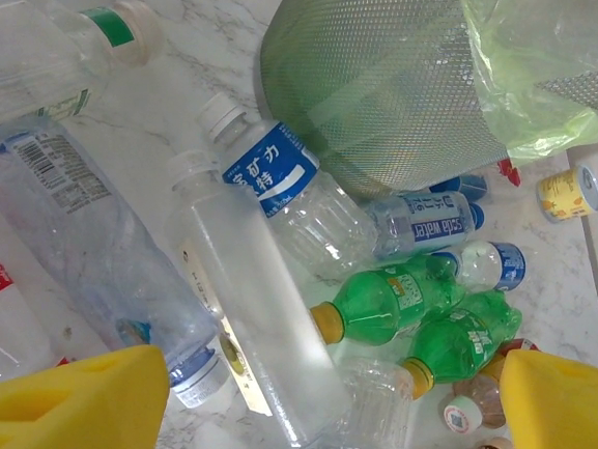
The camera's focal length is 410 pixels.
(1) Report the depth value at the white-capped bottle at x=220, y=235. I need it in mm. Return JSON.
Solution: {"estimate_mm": 257}
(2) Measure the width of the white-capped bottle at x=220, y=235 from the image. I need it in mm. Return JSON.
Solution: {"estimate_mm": 59}
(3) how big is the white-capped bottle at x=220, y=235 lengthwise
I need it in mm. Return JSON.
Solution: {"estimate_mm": 201}
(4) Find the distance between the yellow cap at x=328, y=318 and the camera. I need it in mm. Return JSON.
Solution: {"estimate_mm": 297}
